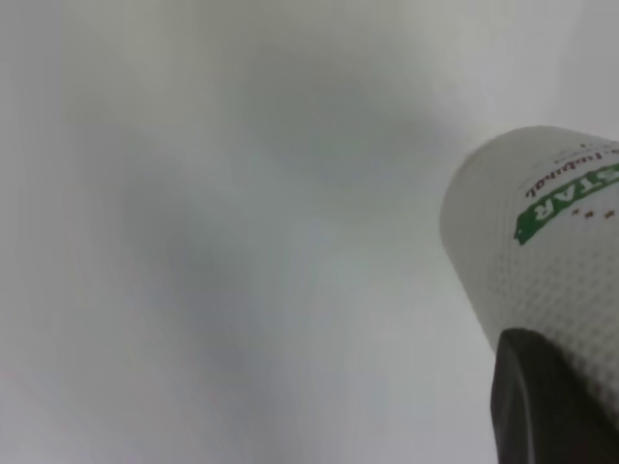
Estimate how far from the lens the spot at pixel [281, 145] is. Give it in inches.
It's 13.2 in away.
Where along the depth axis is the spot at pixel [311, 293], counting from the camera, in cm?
35.3 cm.
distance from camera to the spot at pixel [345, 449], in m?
Around 0.375 m.
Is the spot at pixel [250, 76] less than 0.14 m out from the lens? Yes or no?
No.
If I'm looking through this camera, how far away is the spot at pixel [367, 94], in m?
Around 0.328 m.
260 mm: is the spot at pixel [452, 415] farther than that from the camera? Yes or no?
Yes.
